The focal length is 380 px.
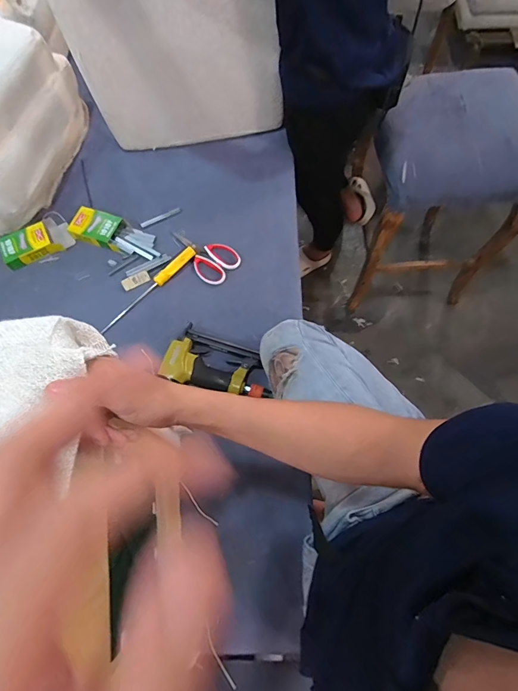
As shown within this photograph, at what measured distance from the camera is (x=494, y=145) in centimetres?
102.9

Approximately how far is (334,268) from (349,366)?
122.2 cm

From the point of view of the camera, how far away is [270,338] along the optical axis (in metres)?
0.691

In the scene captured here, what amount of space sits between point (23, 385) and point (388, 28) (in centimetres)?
96.9

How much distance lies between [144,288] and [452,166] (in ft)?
2.936

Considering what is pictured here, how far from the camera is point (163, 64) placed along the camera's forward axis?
81.3cm

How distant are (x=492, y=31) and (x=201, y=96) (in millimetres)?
1959

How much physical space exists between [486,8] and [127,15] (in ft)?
6.668

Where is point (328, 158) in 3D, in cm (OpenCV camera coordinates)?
(18.6, -50.1, 101.9)

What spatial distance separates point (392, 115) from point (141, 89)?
67.9 cm

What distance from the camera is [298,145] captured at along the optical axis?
0.991 m

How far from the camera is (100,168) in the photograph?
98.7 cm

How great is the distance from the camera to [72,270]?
0.881 metres

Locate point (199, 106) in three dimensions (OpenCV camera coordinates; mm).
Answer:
(-141, -562, 896)

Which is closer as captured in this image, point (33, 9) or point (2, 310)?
point (2, 310)

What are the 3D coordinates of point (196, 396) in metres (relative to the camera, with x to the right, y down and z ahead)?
(-0.061, 0.049, 0.367)

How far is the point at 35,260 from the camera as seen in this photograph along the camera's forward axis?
2.892 ft

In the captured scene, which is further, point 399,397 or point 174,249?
point 174,249

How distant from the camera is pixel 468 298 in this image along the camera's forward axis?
1687 millimetres

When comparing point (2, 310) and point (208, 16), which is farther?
point (2, 310)

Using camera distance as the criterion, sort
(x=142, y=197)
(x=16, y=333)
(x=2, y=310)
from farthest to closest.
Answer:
(x=142, y=197)
(x=2, y=310)
(x=16, y=333)

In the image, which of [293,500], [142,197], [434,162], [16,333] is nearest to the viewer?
[16,333]

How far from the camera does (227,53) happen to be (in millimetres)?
826
